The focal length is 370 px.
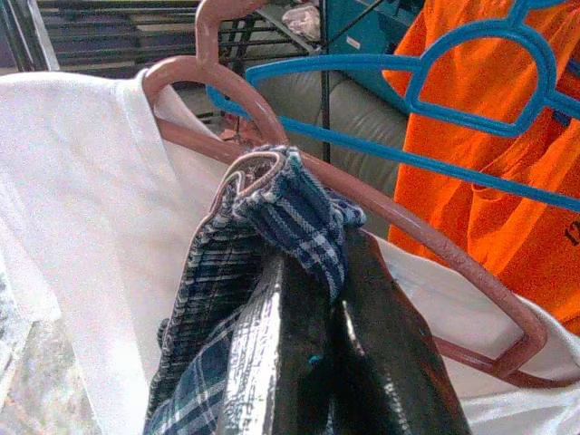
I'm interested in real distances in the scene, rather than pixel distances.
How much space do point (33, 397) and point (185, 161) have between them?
86.9 cm

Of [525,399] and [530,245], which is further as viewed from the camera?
[530,245]

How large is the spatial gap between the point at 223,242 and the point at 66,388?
0.895 metres

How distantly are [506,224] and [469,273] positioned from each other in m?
0.339

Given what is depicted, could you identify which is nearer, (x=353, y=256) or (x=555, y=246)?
(x=353, y=256)

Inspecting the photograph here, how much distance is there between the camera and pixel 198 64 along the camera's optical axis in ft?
0.455

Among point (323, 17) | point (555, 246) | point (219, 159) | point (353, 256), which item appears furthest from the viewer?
point (323, 17)

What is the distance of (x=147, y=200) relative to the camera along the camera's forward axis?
17.1cm

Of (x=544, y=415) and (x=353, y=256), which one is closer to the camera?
(x=353, y=256)

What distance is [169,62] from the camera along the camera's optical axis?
140 millimetres

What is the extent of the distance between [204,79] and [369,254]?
103 mm

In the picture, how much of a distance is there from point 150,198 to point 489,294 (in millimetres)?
152

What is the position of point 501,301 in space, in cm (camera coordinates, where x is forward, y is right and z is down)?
(14.8, 8.5, 3.4)

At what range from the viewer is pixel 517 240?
0.408 m

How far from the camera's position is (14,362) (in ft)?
2.608

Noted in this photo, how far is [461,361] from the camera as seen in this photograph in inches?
6.90

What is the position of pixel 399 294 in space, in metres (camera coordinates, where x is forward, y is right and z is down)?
(0.067, 0.020, 0.014)

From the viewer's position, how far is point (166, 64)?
140 mm

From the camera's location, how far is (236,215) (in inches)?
2.97

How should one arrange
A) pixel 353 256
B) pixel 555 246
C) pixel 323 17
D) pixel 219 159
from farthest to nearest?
pixel 323 17 → pixel 555 246 → pixel 219 159 → pixel 353 256

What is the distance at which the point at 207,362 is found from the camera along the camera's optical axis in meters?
0.095

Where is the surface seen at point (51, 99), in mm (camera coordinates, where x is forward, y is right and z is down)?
(153, -102, -50)
